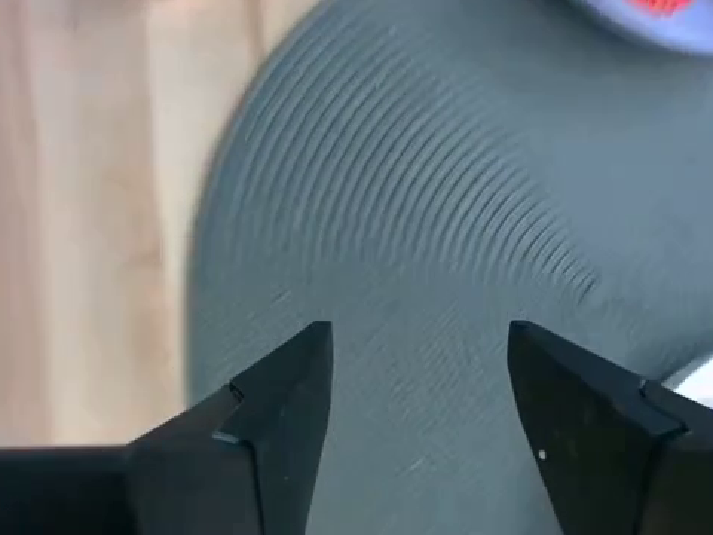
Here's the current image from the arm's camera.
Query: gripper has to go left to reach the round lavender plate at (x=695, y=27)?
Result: no
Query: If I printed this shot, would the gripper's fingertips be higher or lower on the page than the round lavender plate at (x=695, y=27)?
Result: lower
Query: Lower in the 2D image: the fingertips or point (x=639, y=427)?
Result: point (x=639, y=427)
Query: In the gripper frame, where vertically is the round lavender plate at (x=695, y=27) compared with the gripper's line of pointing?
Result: up: 8 cm
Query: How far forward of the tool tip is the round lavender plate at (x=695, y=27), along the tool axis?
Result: around 15 cm
